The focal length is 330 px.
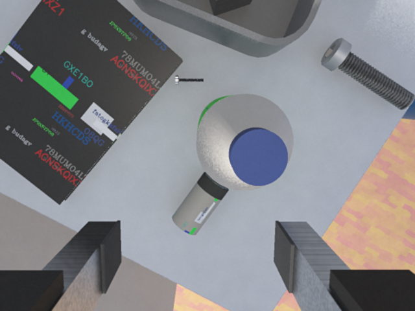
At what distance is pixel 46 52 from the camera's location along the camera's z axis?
1.064 ft

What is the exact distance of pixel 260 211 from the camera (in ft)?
1.23

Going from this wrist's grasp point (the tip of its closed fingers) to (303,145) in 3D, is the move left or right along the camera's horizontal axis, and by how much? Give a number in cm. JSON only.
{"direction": "right", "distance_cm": 11.1}

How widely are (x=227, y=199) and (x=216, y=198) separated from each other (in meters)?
0.04

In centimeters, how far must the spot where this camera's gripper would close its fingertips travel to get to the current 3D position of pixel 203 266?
25.9

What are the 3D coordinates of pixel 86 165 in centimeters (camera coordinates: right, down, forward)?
(-12.7, 1.0, 34.4)

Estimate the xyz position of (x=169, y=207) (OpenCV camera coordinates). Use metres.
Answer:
(-0.043, 0.059, 0.371)

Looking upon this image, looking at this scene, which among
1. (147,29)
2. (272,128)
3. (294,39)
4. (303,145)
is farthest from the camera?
(303,145)

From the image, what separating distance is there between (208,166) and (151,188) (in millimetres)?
163

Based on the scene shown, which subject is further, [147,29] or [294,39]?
[147,29]

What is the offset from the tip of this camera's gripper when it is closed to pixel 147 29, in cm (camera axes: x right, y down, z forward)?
(-5.5, -16.2, 18.1)

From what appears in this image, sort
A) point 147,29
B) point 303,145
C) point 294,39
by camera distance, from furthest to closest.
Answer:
point 303,145, point 147,29, point 294,39

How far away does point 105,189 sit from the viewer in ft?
1.20

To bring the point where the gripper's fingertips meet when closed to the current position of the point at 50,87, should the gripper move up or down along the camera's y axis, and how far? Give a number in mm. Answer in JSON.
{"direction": "up", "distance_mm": 106}

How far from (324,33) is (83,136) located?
10.77 inches

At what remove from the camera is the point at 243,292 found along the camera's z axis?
39.0 cm

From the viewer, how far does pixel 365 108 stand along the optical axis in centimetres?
35.6

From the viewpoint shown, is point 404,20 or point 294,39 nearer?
point 294,39

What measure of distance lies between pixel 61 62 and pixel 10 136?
0.09 m

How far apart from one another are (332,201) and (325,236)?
1.10 meters

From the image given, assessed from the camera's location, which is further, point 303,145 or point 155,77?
point 303,145

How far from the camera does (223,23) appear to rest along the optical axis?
10.35 inches

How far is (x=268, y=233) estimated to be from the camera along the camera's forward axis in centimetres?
37.8

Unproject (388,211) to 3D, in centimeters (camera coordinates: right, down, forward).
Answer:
(75.6, 23.4, 136.1)

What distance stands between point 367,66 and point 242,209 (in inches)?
7.81

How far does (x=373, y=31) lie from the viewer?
342 millimetres

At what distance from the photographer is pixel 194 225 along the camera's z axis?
0.34 m
